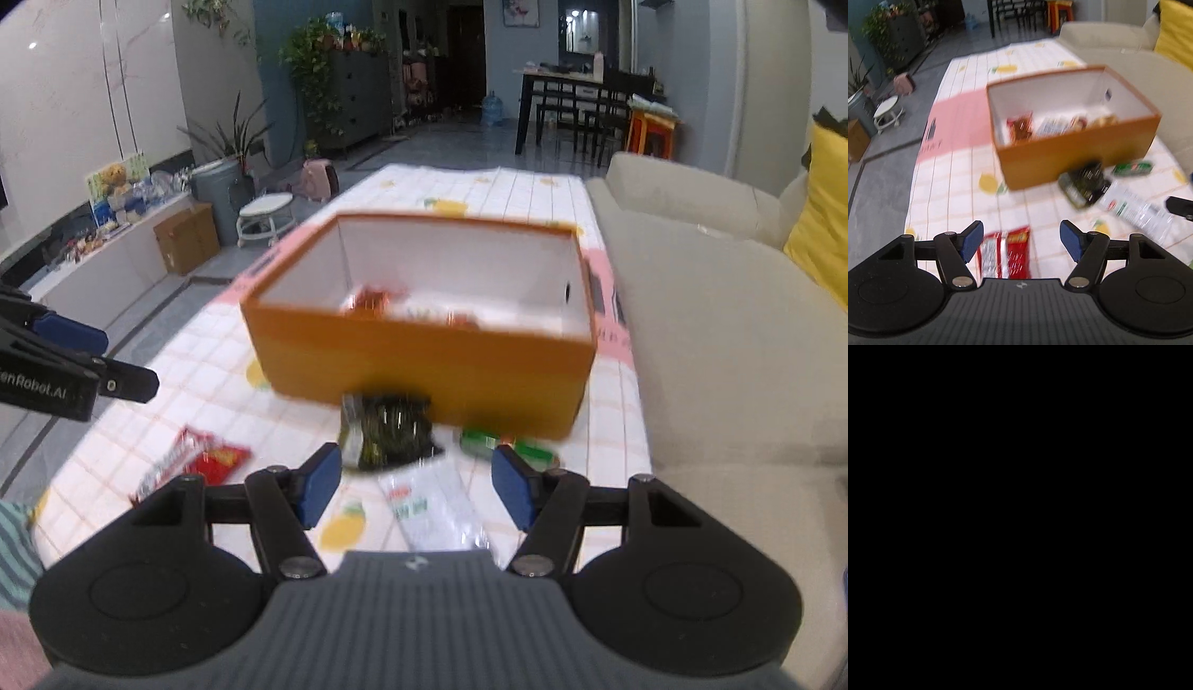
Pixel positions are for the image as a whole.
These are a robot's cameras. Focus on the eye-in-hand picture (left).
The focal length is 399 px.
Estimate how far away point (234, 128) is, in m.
1.733
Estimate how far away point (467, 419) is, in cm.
32.5
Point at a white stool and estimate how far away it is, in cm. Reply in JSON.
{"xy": [264, 214], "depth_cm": 151.6}
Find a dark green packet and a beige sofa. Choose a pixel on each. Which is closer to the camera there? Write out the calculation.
Dark green packet: at (383, 431), depth ≈ 30.9 cm
Beige sofa: at (731, 330), depth ≈ 42.7 cm
Comparison: 30.9 < 42.7
Answer: dark green packet
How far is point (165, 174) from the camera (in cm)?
153.2
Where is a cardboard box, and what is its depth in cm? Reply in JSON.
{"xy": [185, 244], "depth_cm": 146.1}
